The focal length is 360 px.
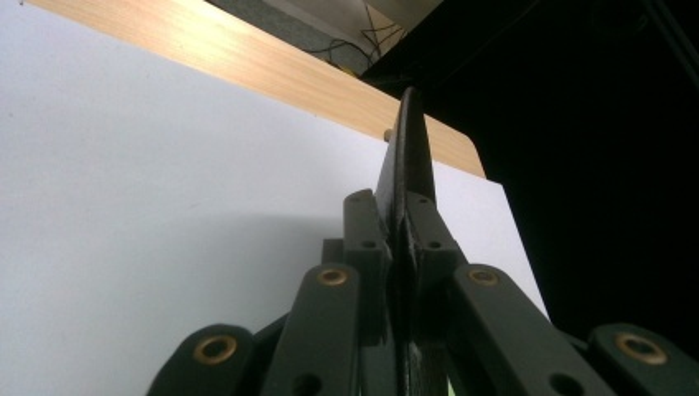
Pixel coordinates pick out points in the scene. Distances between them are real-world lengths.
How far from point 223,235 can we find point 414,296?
0.171 metres

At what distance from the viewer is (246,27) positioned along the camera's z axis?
341 mm

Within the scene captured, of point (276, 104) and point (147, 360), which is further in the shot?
point (276, 104)

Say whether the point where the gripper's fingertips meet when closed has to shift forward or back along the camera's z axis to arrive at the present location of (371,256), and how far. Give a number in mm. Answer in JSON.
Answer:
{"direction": "back", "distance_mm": 35}

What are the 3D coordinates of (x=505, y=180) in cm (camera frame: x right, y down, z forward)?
(57.3, -6.5, 131.6)

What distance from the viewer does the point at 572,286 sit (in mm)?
1046

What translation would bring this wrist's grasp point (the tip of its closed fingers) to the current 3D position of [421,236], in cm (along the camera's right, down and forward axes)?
(0.7, 0.2, -3.0)

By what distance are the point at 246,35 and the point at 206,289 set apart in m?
0.247

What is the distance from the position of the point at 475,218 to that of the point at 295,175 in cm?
29.9

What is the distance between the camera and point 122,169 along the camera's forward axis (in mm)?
194

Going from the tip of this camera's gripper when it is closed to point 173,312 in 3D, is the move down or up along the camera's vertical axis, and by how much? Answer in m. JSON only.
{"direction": "down", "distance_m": 0.052}

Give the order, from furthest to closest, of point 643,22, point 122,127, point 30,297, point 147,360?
point 643,22
point 122,127
point 147,360
point 30,297

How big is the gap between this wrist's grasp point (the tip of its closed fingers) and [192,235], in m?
0.139

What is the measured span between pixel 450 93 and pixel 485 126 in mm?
233

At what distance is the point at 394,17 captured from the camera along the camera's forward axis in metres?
1.689

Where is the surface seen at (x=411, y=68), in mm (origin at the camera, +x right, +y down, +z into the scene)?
(259, -546, 1503)

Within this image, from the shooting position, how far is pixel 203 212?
8.60 inches

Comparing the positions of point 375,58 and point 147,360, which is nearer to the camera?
point 147,360

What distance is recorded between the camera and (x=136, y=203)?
0.632ft

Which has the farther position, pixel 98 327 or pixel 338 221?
pixel 338 221

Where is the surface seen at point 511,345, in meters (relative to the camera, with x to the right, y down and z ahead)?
(0.024, 0.022, 0.052)

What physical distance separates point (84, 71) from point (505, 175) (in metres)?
1.334

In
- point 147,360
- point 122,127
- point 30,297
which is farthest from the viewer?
point 122,127

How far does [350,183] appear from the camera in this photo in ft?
1.071

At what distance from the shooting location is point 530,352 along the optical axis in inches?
2.00

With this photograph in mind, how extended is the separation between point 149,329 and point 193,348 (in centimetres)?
14.8

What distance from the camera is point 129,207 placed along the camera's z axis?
19.0cm
